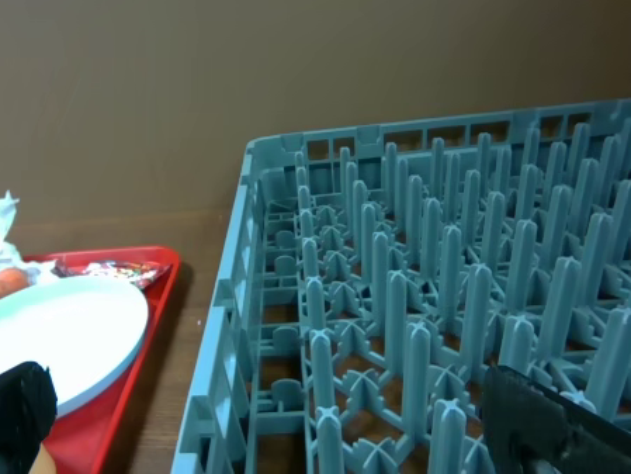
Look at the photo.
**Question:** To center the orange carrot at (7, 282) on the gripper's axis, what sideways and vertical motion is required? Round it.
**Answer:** Move the gripper 26 centimeters left and 18 centimeters down.

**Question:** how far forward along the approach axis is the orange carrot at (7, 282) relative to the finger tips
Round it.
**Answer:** 32 centimeters in the pointing direction.

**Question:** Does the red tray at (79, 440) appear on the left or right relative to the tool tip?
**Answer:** It's left for the red tray at (79, 440).

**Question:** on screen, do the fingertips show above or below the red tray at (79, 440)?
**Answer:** The fingertips appear above the red tray at (79, 440) in the picture.

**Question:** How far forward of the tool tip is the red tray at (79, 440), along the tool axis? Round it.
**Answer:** Still 15 centimeters.

